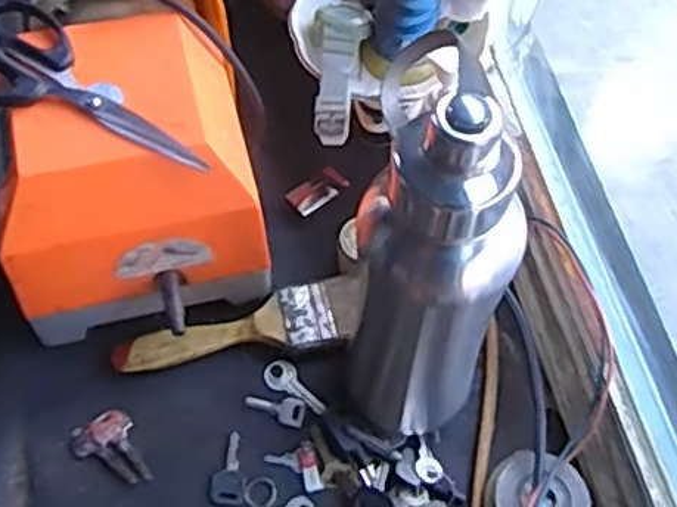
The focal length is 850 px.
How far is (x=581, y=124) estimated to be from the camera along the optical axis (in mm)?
1781

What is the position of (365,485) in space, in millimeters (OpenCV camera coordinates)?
(17, 147, 538)

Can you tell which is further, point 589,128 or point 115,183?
point 589,128

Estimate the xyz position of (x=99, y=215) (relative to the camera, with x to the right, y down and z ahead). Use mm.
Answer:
(-134, -21, 474)

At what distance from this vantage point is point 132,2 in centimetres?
51.6

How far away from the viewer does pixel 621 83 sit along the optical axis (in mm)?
1760

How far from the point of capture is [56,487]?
527 mm

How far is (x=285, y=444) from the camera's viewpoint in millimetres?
552

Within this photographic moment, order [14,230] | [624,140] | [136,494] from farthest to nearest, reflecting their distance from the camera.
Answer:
[624,140], [136,494], [14,230]

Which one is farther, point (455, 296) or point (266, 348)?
point (266, 348)

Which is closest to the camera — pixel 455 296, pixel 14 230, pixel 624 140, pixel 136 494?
pixel 455 296

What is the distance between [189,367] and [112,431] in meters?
0.064

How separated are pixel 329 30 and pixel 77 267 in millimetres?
242

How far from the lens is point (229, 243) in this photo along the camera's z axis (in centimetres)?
52.0

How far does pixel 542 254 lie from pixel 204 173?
237mm

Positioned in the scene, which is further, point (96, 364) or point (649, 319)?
point (96, 364)

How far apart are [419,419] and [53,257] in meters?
0.243

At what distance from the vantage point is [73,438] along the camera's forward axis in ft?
1.771

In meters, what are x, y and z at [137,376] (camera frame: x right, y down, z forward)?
(-0.133, 0.082, 0.562)

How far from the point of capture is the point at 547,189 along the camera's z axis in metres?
0.583

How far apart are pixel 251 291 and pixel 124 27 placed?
0.626 feet

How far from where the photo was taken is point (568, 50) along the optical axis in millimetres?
1681

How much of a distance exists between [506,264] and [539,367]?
18.5 cm
